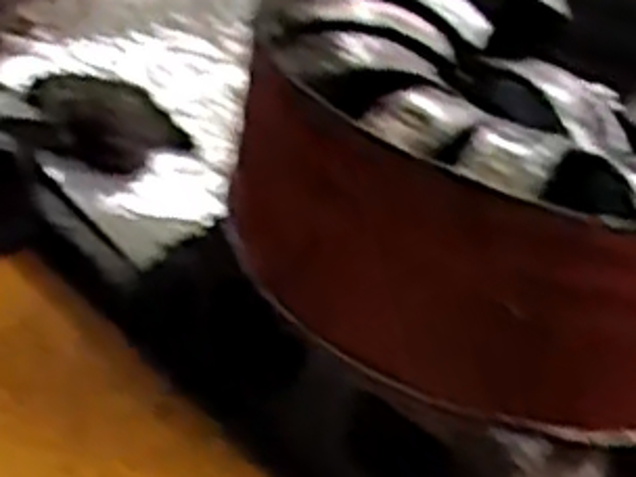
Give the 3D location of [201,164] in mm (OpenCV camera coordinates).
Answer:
(-149, -95, 1543)

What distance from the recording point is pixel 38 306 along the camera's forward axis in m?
1.285

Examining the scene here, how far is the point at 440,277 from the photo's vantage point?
0.962m

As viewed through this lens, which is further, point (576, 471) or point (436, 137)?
point (576, 471)

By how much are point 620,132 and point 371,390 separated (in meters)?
0.304

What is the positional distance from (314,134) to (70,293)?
503 mm

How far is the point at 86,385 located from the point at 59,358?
0.049m

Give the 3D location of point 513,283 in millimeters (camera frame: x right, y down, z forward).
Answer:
(150, 34, 934)

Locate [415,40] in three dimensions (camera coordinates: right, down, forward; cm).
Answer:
(8.5, -17.3, 105.5)

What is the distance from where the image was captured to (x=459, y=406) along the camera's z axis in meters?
1.007

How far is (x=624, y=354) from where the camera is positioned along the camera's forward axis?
0.898m

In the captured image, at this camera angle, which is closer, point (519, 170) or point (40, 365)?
point (519, 170)

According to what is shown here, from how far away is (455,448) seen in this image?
3.414ft

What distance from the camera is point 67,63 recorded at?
1853 millimetres

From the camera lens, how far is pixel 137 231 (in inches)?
58.66

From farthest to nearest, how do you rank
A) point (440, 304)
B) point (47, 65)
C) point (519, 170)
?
point (47, 65) → point (440, 304) → point (519, 170)

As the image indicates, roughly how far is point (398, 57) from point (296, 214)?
16.1cm

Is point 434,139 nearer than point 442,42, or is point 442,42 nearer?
point 434,139

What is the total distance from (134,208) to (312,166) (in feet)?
1.952

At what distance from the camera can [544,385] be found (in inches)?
37.34

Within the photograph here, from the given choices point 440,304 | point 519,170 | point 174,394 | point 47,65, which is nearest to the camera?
point 519,170

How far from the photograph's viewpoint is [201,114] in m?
1.722
